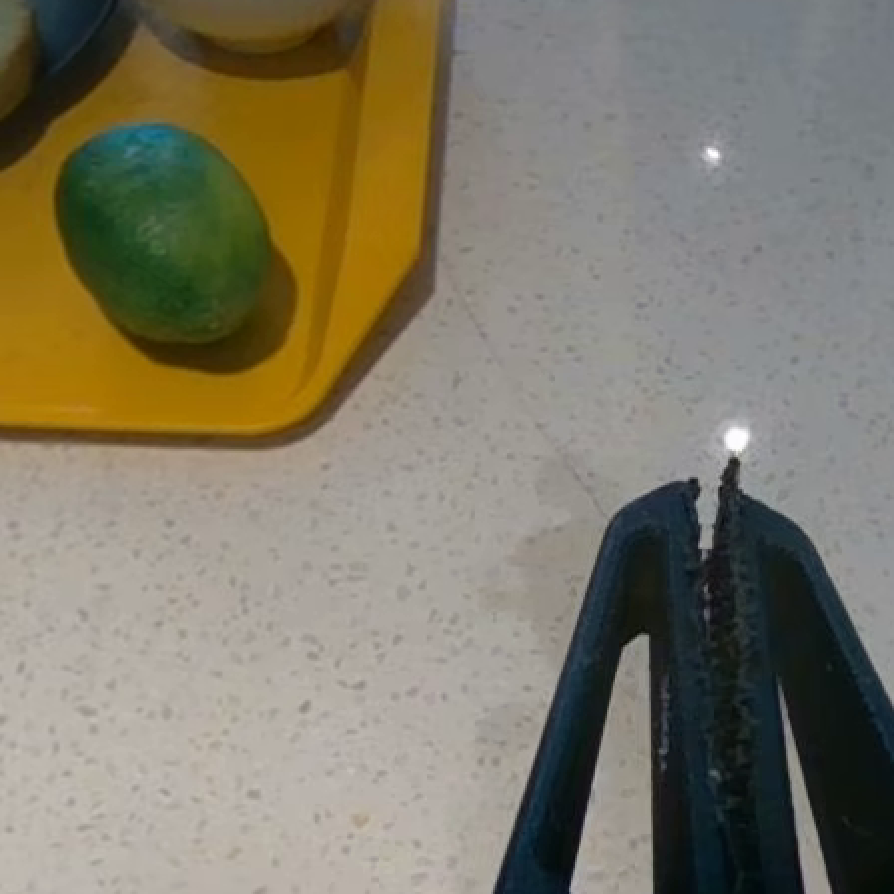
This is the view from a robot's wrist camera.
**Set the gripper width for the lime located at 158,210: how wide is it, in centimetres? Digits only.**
6.0

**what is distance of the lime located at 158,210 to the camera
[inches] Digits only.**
15.3

